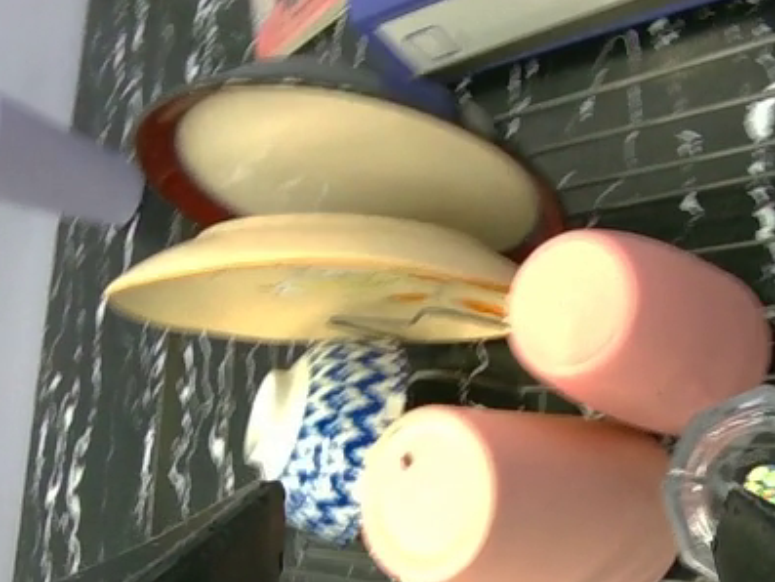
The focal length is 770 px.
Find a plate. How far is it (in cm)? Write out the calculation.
Location: (284, 135)
Edges: (140, 129), (532, 170)
Span in the image = √((532 - 140)² + (170 - 129)²) = 394 px
True span ≈ 16.6 cm
Depth = focal length · true span / span in the image = 770 · 16.6 / 394 = 32.4 cm
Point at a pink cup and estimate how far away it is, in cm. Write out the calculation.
Location: (647, 334)
Edges: (602, 413), (673, 248)
Span in the image = √((673 - 602)² + (413 - 248)²) = 180 px
True span ≈ 6.5 cm
Depth = focal length · true span / span in the image = 770 · 6.5 / 180 = 27.8 cm
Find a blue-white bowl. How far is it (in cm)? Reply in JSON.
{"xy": [323, 409], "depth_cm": 37.0}
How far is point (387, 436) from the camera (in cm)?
27.2
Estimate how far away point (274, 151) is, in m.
0.33
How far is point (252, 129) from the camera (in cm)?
31.7
